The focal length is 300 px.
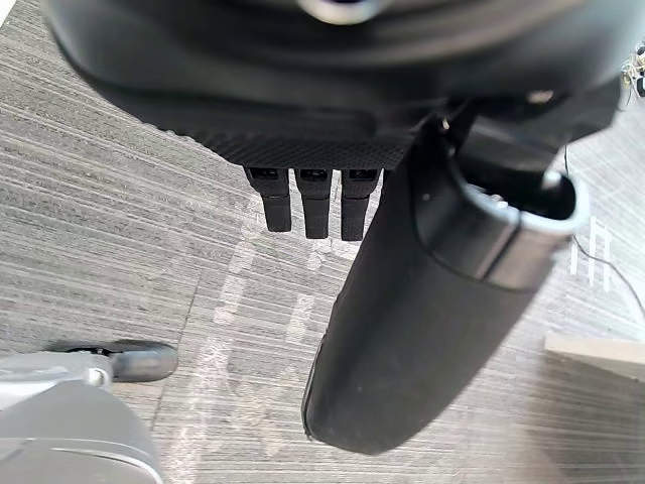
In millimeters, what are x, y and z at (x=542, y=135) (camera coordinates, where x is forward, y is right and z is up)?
(47, 32, 19)

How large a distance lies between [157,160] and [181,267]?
20.5 cm

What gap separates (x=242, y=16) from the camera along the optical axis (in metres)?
0.04

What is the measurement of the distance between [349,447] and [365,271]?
5.0 centimetres

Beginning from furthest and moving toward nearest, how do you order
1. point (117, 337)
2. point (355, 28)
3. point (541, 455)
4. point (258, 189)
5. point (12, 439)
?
1. point (541, 455)
2. point (117, 337)
3. point (12, 439)
4. point (258, 189)
5. point (355, 28)

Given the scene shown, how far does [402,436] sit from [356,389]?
20 millimetres

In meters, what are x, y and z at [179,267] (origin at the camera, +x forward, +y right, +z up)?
(0.567, -0.293, -0.022)

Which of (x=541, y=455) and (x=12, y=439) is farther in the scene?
(x=541, y=455)

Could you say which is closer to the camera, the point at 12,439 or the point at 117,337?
the point at 12,439

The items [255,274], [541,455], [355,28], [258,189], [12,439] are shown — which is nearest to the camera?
[355,28]

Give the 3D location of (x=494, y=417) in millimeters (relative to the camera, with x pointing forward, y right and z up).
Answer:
(928, 490, -500)

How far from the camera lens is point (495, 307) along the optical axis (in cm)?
5.3

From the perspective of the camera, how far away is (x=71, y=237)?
0.49 meters

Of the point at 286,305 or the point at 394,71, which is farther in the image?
the point at 286,305

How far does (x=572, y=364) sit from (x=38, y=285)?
1.57 metres

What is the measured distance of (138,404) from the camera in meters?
0.54

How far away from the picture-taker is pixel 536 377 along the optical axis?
1035mm

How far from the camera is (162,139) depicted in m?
0.57

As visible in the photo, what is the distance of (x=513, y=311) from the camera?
54mm

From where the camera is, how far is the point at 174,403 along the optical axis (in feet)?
1.86

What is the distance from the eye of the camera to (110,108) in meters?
0.54

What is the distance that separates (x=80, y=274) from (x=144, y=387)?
0.748ft

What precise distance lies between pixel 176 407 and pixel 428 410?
64.4cm
